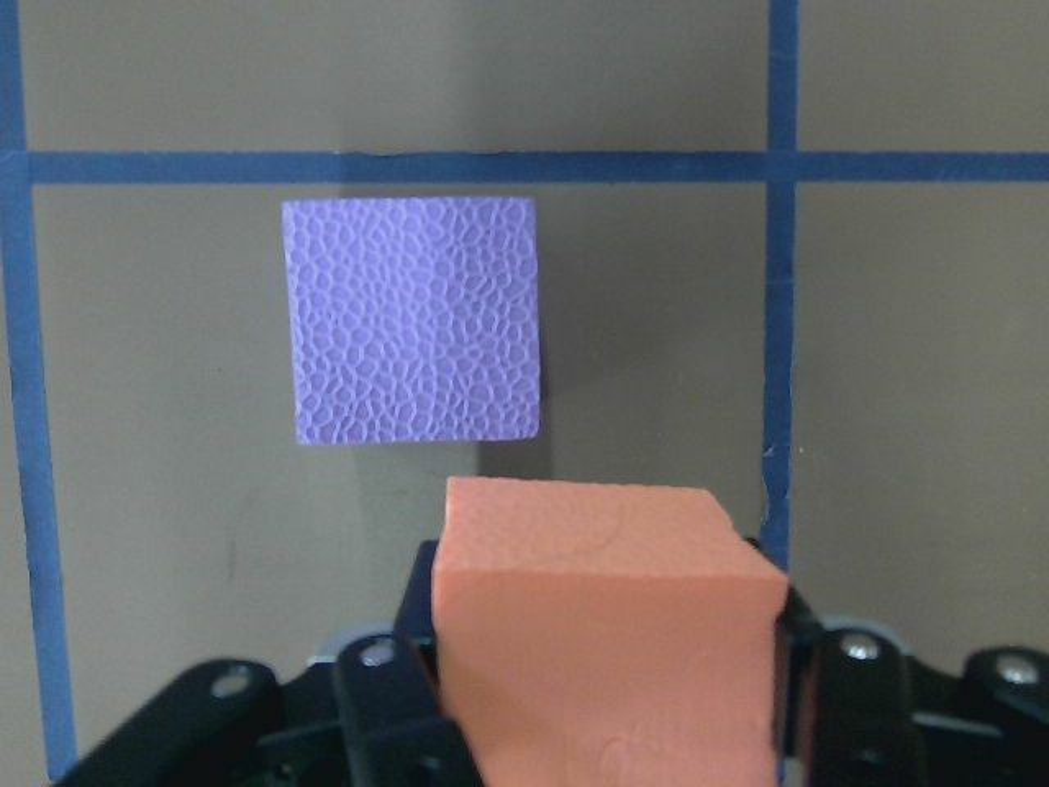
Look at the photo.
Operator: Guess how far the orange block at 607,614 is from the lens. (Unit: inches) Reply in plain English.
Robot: Looking through the camera, the orange block at 607,614 is about 4.5 in away.
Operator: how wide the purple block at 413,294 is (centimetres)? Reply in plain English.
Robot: The real width of the purple block at 413,294 is roughly 5.6 cm.
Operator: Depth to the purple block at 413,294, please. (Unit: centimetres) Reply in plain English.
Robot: The camera is separated from the purple block at 413,294 by 17.6 cm.
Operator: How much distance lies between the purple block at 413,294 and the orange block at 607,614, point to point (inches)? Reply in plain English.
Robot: The actual distance between the purple block at 413,294 and the orange block at 607,614 is close to 3.6 in.
